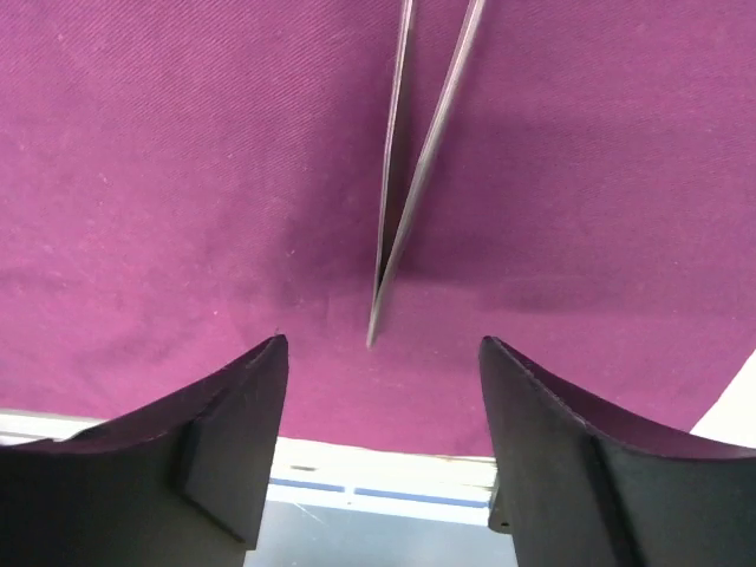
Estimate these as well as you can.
What distance lies between the purple cloth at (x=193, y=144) and the tips of the gripper? A rough figure will do. Approximately 0.08 m.
Is the tweezers inside 0.06 m of the manipulator's finger tips? yes
